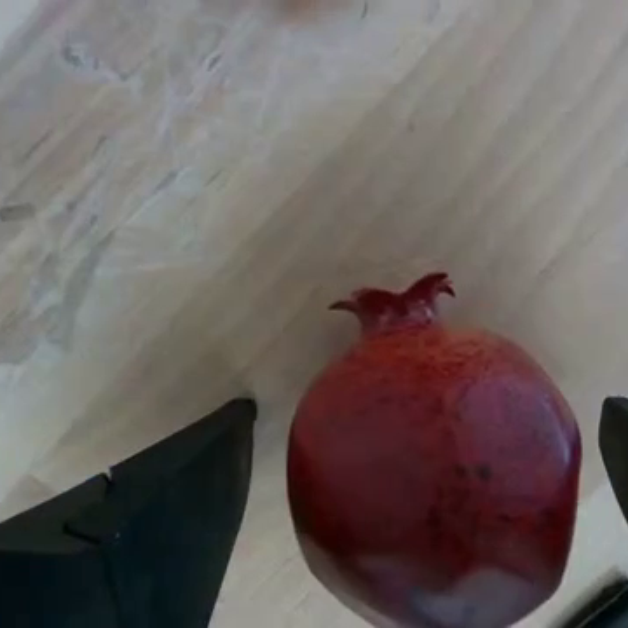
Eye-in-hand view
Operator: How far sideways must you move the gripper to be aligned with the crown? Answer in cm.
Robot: 0.5 left
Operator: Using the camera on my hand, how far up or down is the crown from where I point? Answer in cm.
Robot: 2.5 up
